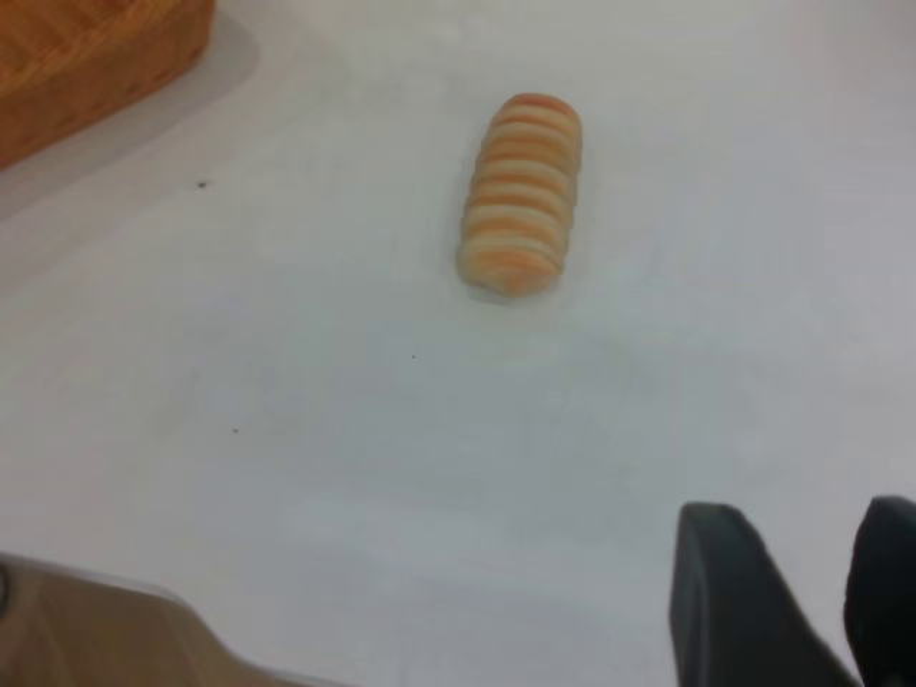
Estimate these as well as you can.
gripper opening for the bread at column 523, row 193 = 2.6 inches
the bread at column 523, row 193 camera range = 19.7 inches
